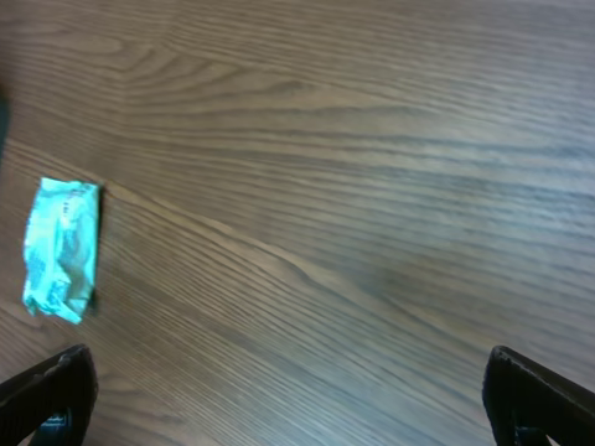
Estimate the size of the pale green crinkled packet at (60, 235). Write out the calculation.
Real size ≈ 12.0 cm
Edges: (55, 313), (65, 182)
Size in pixels = √((65 − 55)² + (313 − 182)²) = 131 px
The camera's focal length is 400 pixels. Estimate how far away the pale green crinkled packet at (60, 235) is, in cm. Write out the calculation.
Distance from the camera = focal length × real size / size in pixels = 400 × 12.0 / 131 = 36.6 cm
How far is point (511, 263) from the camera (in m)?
0.232
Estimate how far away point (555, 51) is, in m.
0.224
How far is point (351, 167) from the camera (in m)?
0.271
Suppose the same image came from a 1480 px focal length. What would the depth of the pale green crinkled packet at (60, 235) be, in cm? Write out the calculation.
Distance from the camera = focal length × real size / size in pixels = 1480 × 12.0 / 131 = 135.6 cm
